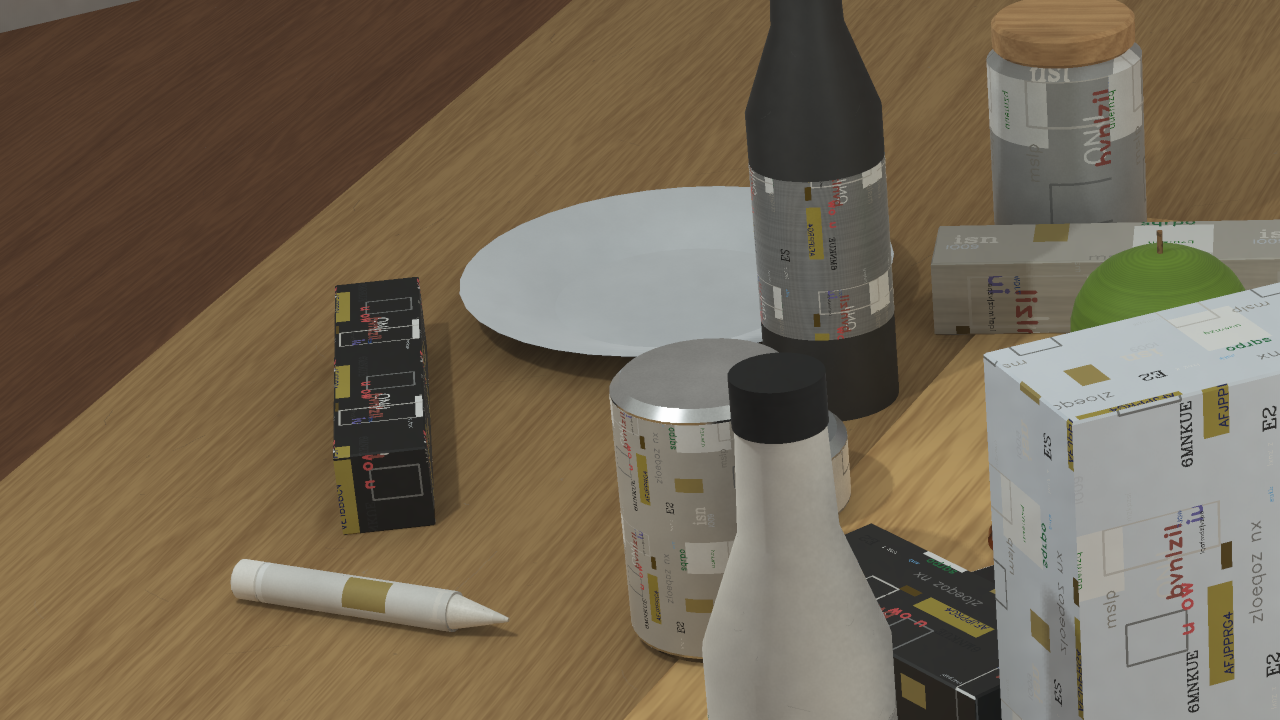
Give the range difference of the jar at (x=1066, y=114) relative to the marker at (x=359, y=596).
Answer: 0.23 m
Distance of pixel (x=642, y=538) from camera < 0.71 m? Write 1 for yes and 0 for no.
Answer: 0
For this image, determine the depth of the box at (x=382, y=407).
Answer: 1.58 m
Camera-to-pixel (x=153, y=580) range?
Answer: 1.53 m
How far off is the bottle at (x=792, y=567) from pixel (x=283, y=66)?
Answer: 3.08 m
